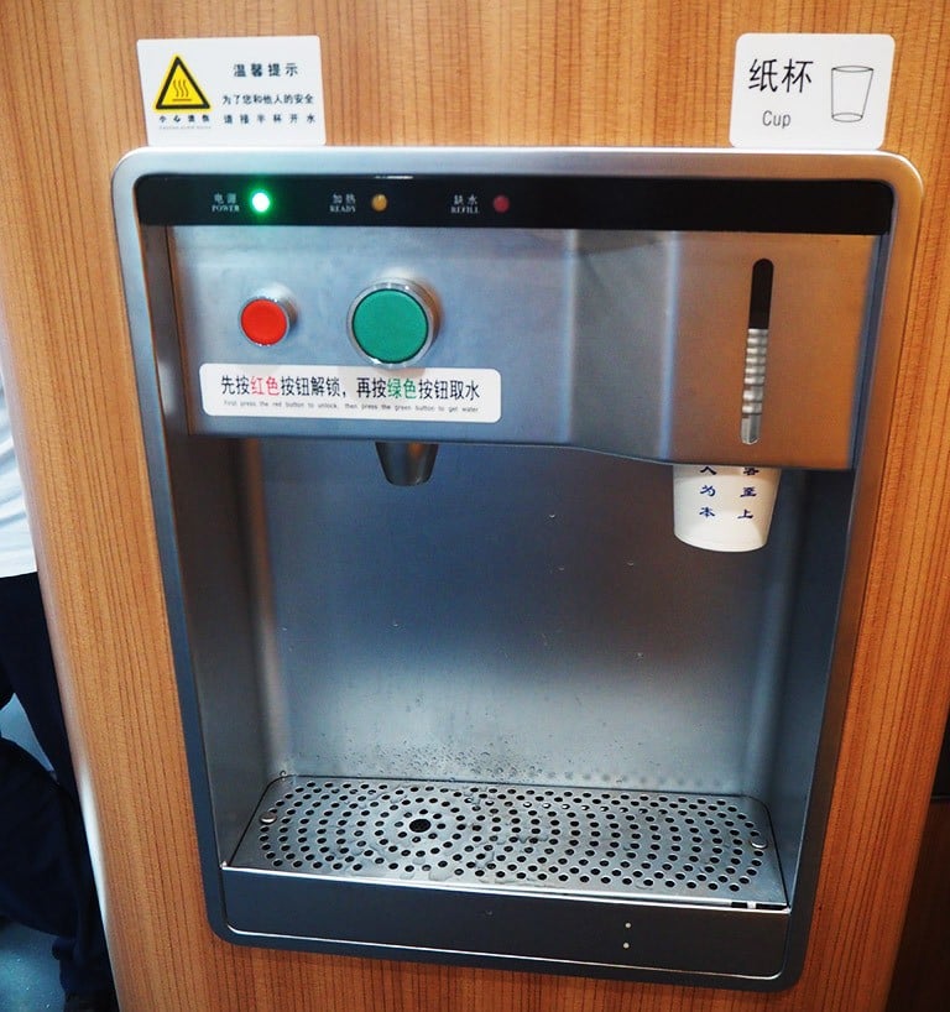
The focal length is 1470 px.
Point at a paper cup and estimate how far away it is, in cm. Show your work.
Pixel: (724, 505)
Edges: (673, 505), (772, 506)
Apparent size = sqrt((772 - 673)^2 + (506 - 505)^2) = 99 px
True size: about 5.2 cm
Depth = focal length * true size / apparent size = 1470 * 5.2 / 99 = 77.2 cm
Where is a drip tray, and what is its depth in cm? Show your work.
Pixel: (517, 839)
Edges: (254, 824), (773, 854)
Apparent size = sqrt((773 - 254)^2 + (854 - 824)^2) = 520 px
True size: about 32.0 cm
Depth = focal length * true size / apparent size = 1470 * 32.0 / 520 = 90.5 cm
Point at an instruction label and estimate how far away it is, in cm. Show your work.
Pixel: (350, 392)
Edges: (202, 387), (499, 397)
Apparent size = sqrt((499 - 202)^2 + (397 - 387)^2) = 297 px
True size: about 15.5 cm
Depth = focal length * true size / apparent size = 1470 * 15.5 / 297 = 76.7 cm
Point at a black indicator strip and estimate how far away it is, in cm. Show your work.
Pixel: (520, 205)
Edges: (136, 199), (891, 205)
Apparent size = sqrt((891 - 136)^2 + (205 - 199)^2) = 755 px
True size: about 37.3 cm
Depth = focal length * true size / apparent size = 1470 * 37.3 / 755 = 72.6 cm
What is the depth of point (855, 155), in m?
0.707
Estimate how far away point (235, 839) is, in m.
0.901
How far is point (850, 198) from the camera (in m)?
0.711
